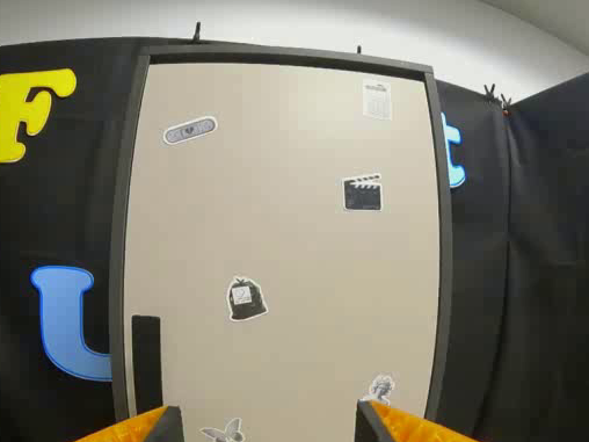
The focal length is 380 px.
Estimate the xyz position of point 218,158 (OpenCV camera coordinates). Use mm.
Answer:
(-80, -77, 393)

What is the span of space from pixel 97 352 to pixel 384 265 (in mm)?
645

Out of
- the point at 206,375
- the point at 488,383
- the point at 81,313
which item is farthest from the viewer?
the point at 488,383

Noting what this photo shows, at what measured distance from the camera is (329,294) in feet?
1.255

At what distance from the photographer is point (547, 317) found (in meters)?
0.806

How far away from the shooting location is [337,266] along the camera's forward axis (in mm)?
388

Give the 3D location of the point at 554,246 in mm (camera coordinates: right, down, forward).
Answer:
(691, 62, 835)

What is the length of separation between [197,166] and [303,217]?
0.127 m

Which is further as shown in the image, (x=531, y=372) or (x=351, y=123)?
(x=531, y=372)

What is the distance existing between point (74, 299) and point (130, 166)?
1.632ft

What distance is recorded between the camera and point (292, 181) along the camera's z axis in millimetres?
398

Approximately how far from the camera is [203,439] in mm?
341

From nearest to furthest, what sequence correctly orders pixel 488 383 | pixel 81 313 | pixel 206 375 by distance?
pixel 206 375
pixel 81 313
pixel 488 383

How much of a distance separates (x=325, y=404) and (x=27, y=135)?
0.903m

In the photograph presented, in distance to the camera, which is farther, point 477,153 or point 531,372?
point 477,153

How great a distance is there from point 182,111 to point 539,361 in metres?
1.025

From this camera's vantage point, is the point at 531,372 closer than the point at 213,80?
No

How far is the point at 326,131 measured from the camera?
1.352 ft

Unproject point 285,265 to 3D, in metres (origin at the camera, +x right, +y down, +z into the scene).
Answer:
(-0.009, 0.051, 0.383)

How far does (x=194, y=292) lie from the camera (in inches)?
14.45

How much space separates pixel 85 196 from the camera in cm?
75.3

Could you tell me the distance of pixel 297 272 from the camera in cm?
38.3

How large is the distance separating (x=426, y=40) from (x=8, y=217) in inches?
54.14
